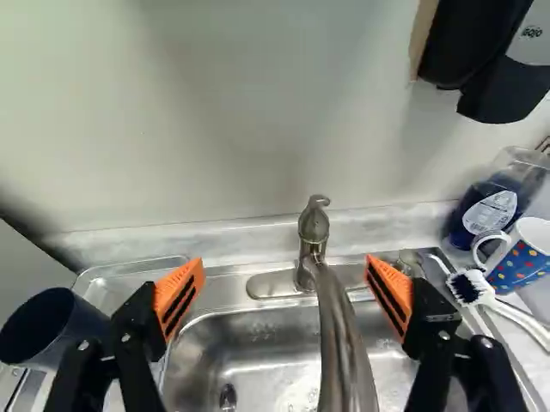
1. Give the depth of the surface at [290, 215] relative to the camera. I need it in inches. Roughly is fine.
~17 inches
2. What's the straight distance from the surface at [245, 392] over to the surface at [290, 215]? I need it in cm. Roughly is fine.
~42 centimeters
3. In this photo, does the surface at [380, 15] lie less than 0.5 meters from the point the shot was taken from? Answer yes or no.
Yes
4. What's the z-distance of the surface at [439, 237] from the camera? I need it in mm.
~490 millimeters
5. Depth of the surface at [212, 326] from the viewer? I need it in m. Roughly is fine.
~0.41 meters
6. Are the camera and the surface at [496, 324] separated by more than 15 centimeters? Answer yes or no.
Yes
